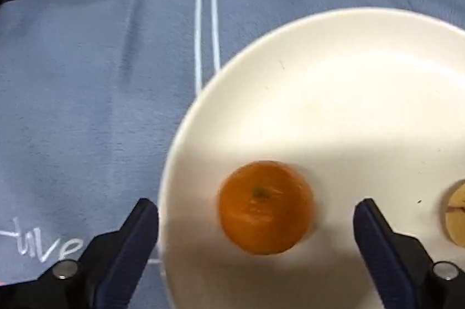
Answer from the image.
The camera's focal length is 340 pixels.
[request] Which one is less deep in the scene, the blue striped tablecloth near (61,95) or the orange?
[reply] the orange
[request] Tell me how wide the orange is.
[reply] ~1.8in
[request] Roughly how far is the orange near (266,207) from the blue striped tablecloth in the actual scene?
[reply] ~7.0in
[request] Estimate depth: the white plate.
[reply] ~8.2in
